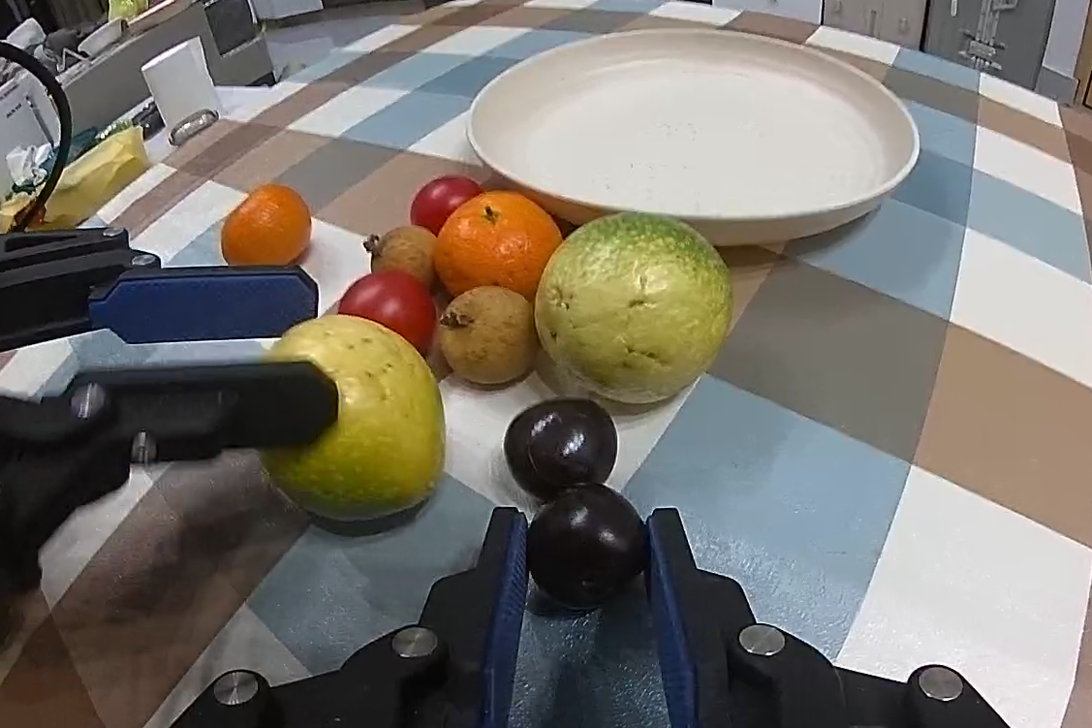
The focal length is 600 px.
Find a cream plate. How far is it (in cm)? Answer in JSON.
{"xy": [740, 136], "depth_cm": 26.1}
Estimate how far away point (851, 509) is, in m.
0.141
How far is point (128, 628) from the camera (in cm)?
13.2
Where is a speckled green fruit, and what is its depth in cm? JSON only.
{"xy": [633, 306], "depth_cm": 13.6}
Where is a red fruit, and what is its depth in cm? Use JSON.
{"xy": [386, 298], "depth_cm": 17.2}
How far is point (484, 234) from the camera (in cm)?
17.9
